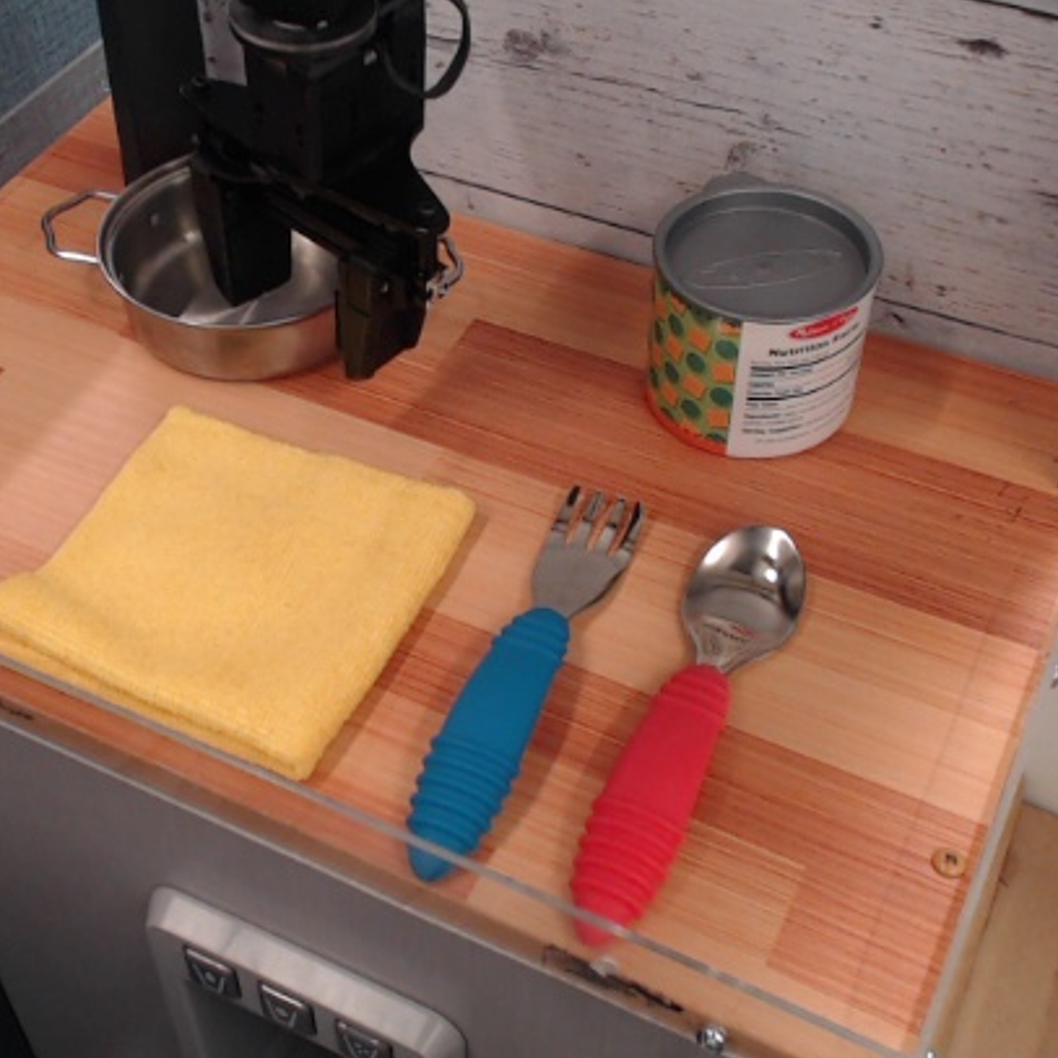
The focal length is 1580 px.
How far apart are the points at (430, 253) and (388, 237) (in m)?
0.01
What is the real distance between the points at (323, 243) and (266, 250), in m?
0.04
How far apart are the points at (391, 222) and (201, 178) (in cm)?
7.4
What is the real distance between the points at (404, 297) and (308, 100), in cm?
6.5
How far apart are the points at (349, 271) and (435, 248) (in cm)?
2.7
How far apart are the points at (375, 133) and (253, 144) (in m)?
0.04
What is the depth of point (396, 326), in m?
0.48
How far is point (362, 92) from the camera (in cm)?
43.7
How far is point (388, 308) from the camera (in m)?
0.46
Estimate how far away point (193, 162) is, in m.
0.47
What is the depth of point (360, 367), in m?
0.47
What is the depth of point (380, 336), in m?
0.46
